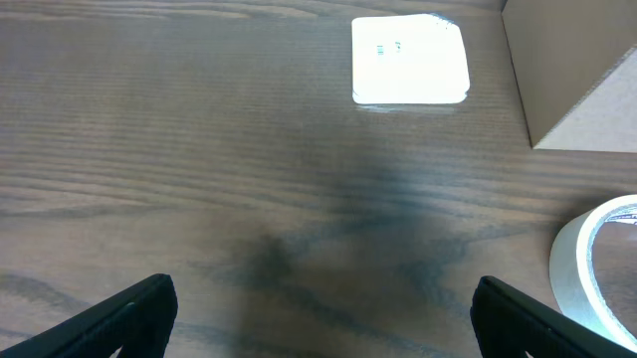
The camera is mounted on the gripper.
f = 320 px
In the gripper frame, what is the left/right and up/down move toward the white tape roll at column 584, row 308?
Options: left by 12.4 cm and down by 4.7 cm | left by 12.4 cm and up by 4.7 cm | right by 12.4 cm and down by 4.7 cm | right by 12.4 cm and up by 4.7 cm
right by 12.4 cm and down by 4.7 cm
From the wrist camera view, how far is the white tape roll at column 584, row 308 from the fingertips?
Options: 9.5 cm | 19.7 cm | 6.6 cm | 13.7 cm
13.7 cm
